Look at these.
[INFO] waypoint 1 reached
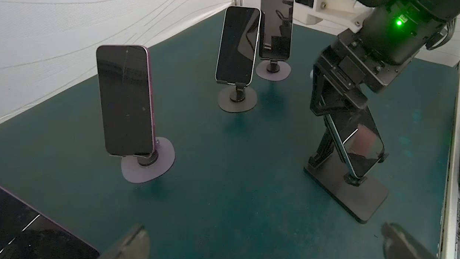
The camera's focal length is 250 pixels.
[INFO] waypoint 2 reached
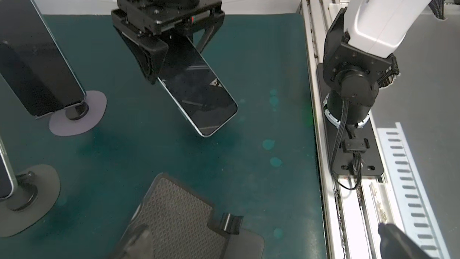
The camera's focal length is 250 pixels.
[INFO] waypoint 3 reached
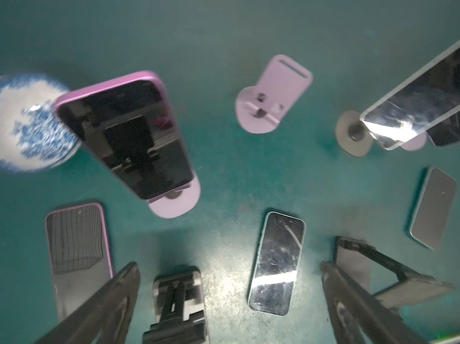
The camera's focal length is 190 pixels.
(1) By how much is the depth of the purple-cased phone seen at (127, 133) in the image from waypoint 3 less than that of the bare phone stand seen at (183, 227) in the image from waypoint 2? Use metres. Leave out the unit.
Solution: 0.060
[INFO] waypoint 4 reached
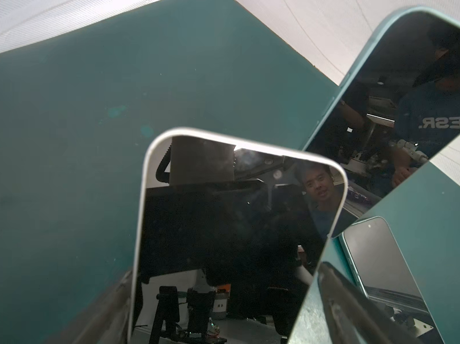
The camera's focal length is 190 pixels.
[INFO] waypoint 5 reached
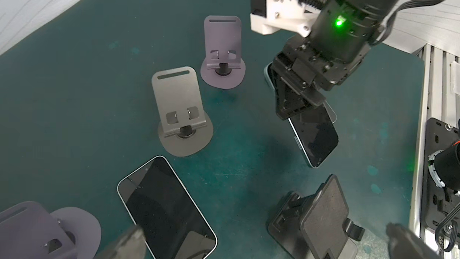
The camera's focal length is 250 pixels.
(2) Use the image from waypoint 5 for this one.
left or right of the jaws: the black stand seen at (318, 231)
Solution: right
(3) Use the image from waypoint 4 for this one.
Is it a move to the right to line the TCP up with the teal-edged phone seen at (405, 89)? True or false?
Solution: true
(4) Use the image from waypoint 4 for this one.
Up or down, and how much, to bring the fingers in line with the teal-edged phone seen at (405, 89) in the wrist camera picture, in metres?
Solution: up by 0.077
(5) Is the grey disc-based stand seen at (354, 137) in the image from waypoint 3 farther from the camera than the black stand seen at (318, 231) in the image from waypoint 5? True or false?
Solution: true
